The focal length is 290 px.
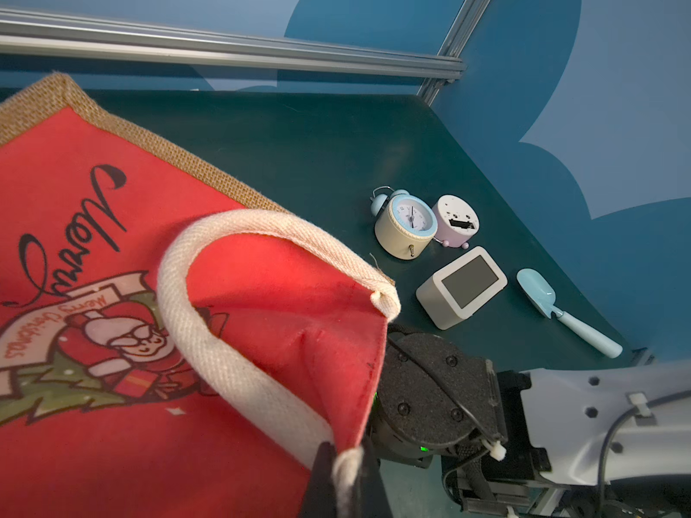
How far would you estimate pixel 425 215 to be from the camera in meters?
0.443

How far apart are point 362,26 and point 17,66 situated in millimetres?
524

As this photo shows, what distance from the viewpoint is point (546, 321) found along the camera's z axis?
50.2 cm

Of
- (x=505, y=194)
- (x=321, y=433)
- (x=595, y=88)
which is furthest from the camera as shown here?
(x=505, y=194)

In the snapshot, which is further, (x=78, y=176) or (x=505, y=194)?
(x=505, y=194)

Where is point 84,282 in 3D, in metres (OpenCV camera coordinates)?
(-0.163, 0.014, 0.178)

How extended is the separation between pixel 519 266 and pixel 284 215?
1.747 ft

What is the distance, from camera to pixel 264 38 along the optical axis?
0.493 m

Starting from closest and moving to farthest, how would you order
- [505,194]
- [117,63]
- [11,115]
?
[11,115] < [117,63] < [505,194]

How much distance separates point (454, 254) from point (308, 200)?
10.24 inches

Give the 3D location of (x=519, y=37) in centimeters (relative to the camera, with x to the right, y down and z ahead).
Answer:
(35.2, -41.8, 62.1)

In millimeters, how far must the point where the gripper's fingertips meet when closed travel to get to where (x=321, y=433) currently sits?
10

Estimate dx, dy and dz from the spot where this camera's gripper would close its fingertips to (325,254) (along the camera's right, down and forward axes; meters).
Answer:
(-0.010, -0.058, 0.074)

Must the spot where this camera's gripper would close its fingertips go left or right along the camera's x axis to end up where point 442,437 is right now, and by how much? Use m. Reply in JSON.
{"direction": "right", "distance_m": 0.051}

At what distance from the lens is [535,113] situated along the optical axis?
0.626 meters

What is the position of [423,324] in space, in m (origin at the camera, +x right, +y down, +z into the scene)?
(0.109, 0.087, 0.403)

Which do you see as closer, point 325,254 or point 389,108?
point 325,254

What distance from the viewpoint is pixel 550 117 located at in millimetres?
606

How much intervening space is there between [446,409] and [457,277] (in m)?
0.284

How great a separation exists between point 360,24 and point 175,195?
1.851 ft

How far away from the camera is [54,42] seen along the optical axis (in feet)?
1.121

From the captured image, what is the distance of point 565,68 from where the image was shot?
0.572 meters

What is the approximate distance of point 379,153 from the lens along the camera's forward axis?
56.7 centimetres

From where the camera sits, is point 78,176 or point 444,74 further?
point 444,74

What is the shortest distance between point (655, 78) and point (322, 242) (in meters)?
0.641

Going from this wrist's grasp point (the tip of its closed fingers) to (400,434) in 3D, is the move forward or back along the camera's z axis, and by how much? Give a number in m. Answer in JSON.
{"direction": "forward", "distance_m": 0.052}

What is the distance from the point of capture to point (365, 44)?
2.036ft
